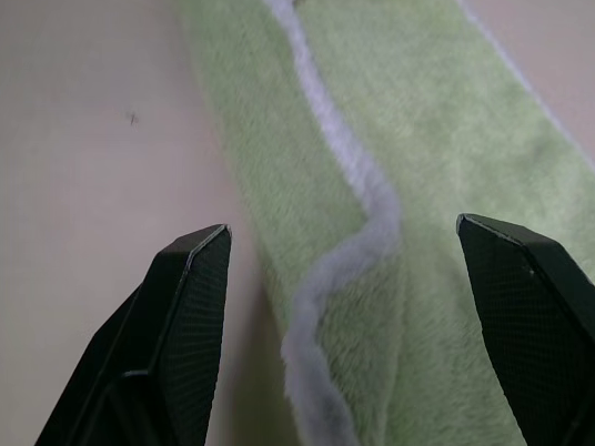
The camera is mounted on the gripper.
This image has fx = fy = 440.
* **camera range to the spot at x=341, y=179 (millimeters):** 154
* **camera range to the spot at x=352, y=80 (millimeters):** 186
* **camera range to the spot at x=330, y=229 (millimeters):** 141
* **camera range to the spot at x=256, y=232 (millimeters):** 138
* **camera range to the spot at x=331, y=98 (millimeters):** 177
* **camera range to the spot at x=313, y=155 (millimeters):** 159
